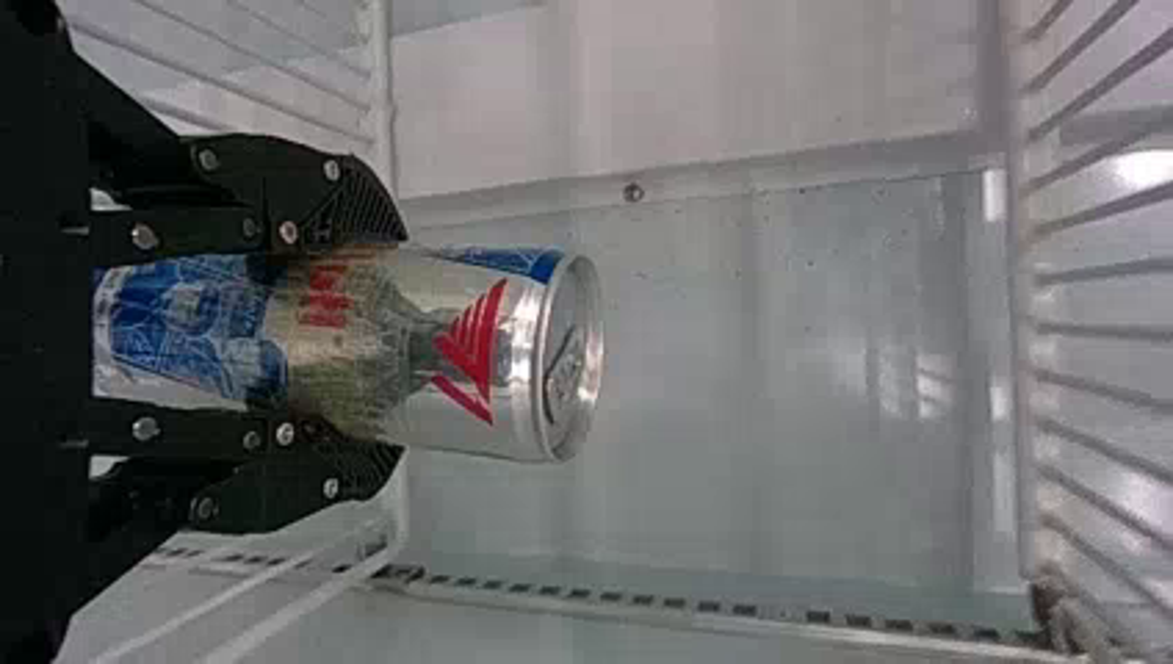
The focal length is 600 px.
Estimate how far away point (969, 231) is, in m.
0.250
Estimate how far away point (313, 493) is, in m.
0.135
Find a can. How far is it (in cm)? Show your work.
Location: (424, 344)
Endpoints: (344, 429), (351, 247)
Span in pixels = √((351 − 344)² + (429 − 247)²) = 182 px
Physical span ≈ 4.4 cm
Distance from the camera = focal length × physical span / span in pixels = 600 × 4.4 / 182 = 14.5 cm
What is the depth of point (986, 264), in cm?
24.9
